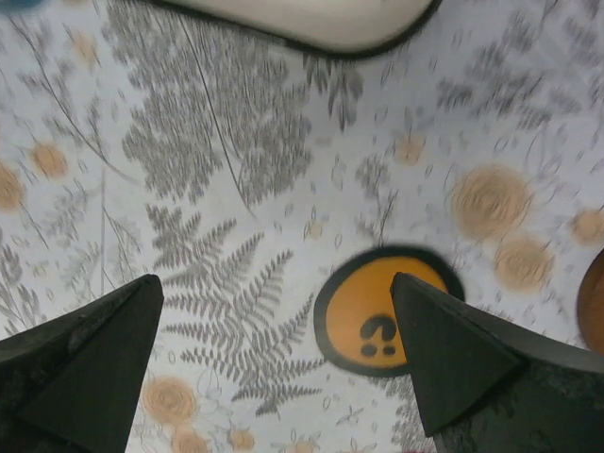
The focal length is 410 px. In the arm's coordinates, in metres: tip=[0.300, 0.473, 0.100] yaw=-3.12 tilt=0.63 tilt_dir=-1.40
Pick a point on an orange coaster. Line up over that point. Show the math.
Orange coaster: pixel (359, 342)
Spot straight below the gripper: (295, 225)
Gap right in the image ≈ 0.039 m
Gap up in the image ≈ -0.073 m
Image right, in the arm's axes = (cos(yaw), sin(yaw)) = (cos(-3.12), sin(-3.12)) = (-1.000, -0.022)
Image up, in the arm's axes = (-sin(yaw), cos(yaw)) = (0.022, -1.000)
Move = gap right · image right + gap up · image up = 0.039 · (-1.000, -0.022) + (-0.073) · (0.022, -1.000) = (-0.041, 0.072) m
New position = tip + move = (0.300, 0.473) + (-0.041, 0.072) = (0.259, 0.545) m
Length of the move = √((-0.041)² + 0.072²) = 0.083 m
Lined up before moving (within 0.02 m)? 0.083 ≥ 0.02, so no
